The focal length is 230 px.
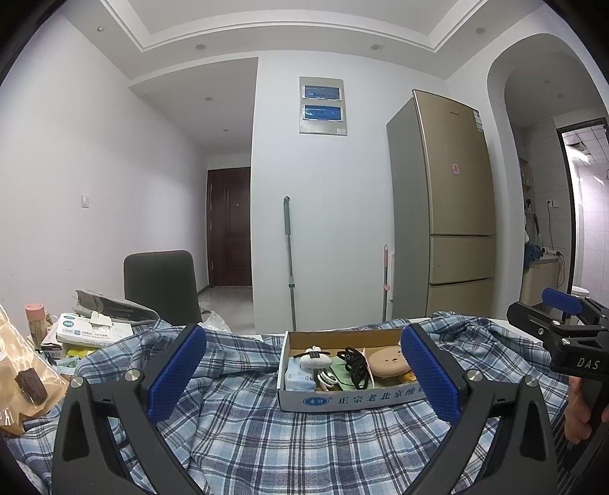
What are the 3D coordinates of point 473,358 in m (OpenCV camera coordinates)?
(0.325, 0.194, 0.331)

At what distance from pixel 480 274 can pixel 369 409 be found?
1.223 m

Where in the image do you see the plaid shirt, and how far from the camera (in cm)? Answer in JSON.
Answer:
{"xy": [267, 438], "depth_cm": 21.0}

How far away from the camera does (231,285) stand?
4.086m

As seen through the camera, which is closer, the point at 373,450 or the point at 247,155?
the point at 373,450

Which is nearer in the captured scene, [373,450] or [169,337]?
[373,450]

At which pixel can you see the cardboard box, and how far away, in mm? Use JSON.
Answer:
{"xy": [354, 398], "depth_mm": 252}

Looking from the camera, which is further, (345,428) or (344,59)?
(344,59)

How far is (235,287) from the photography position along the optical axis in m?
4.034

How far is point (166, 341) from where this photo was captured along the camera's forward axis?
279mm

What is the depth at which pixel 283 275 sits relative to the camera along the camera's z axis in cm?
148.4

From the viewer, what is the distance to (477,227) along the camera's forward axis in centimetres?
102.5

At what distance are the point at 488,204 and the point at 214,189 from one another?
4078 millimetres

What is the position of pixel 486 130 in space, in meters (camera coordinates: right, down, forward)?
(1.364, -0.945, 1.153)

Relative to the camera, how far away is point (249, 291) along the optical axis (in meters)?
3.876

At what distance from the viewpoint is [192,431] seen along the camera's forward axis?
0.616 ft

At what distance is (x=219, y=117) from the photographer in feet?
7.981

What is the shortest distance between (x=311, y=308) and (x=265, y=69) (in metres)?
1.799

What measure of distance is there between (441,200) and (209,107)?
2.564 meters
